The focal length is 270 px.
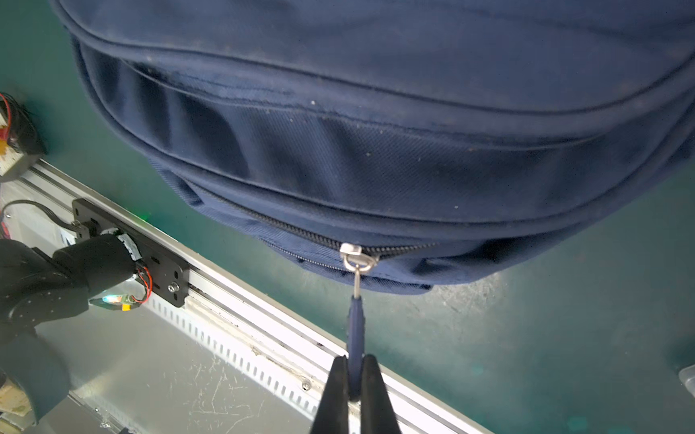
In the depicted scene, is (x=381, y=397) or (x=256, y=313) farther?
(x=256, y=313)

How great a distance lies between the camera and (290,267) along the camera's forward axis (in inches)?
11.36

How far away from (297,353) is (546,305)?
0.848ft

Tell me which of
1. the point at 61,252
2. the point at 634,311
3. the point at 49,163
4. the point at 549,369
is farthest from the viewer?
the point at 49,163

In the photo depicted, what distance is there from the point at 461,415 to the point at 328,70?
31.5 cm

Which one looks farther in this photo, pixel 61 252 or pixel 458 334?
pixel 61 252

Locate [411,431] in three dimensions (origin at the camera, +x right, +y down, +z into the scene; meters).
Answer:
(0.070, 0.219, 0.293)

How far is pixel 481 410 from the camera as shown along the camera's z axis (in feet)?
0.837

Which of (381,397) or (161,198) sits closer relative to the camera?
(381,397)

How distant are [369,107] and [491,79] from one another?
0.100 ft

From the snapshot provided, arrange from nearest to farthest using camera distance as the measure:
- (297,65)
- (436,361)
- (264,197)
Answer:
(297,65) < (264,197) < (436,361)

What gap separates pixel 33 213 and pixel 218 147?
579mm

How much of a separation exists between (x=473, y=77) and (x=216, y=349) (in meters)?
0.430

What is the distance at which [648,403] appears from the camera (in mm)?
199

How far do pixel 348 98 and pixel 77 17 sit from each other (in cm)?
9.9

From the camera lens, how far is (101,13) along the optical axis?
90 mm

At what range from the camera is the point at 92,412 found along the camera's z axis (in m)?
0.639

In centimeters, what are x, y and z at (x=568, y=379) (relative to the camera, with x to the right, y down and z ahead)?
(17.9, 12.4, 21.6)

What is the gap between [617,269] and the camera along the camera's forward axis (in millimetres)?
181

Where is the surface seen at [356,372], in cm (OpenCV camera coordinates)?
(0.3, 4.4, 8.2)

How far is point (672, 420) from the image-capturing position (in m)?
0.196

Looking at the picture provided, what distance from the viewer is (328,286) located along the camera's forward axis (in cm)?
27.8

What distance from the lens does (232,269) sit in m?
0.324
